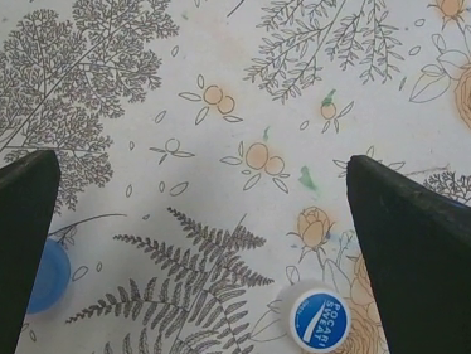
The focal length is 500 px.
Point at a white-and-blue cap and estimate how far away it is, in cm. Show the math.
Pixel: (320, 320)
Edge pixels: (319, 290), (319, 352)
Apparent size = 352 − 290 = 62 px
Actual size ≈ 2.7 cm
Depth = focal length × actual size ÷ apparent size = 500 × 2.7 ÷ 62 = 21.8 cm
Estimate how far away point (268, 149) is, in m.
0.24
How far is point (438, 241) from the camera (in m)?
0.10
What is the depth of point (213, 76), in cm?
24.4
